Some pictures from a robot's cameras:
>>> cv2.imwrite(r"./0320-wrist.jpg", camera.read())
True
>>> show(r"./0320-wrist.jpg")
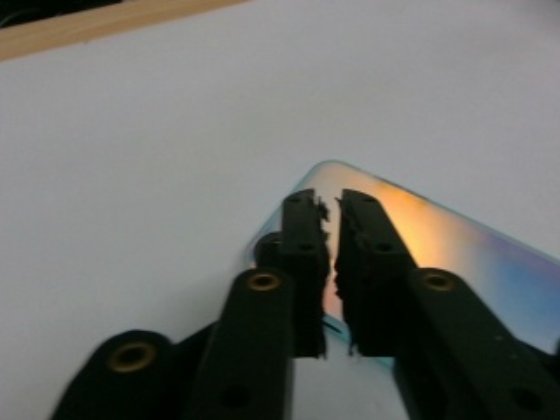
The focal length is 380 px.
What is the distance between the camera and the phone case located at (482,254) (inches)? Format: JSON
{"result_in": 6.5}
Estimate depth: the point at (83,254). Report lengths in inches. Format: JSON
{"result_in": 6.7}
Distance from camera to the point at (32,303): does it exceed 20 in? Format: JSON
{"result": false}
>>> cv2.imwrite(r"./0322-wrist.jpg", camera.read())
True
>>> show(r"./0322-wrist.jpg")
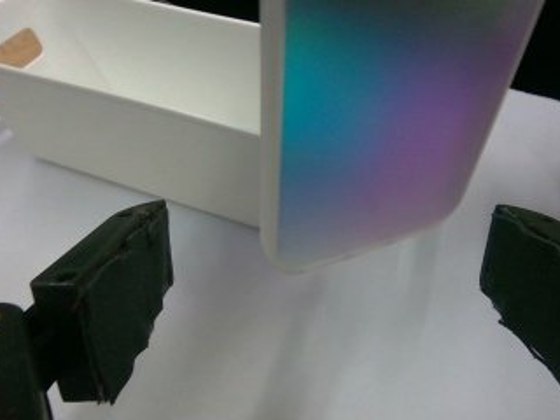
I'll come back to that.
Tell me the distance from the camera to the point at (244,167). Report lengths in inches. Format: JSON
{"result_in": 8.2}
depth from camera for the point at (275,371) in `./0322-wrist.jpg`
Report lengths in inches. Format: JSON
{"result_in": 8.2}
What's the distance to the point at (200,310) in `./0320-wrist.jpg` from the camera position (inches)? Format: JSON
{"result_in": 6.0}
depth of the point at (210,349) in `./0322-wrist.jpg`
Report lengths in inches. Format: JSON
{"result_in": 8.5}
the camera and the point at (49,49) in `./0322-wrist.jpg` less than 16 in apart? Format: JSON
{"result": true}
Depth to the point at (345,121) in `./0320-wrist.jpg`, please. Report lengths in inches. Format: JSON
{"result_in": 8.7}
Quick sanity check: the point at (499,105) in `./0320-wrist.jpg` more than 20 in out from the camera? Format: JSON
{"result": false}
